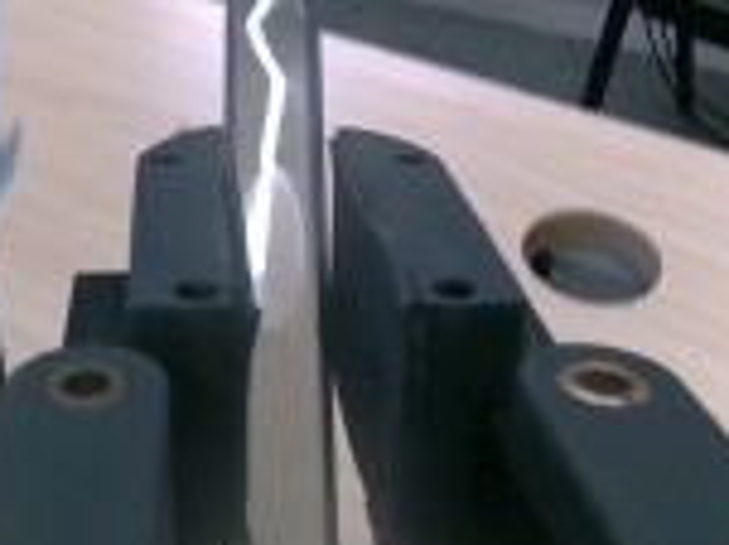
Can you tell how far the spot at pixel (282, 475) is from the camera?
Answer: 8.8 centimetres
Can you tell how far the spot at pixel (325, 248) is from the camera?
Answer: 9.6 centimetres
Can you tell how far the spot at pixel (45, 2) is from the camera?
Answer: 55.1 centimetres
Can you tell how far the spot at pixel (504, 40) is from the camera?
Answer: 168.5 centimetres
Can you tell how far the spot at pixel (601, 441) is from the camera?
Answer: 6.9 centimetres
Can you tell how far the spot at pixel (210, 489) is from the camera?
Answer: 8.1 centimetres
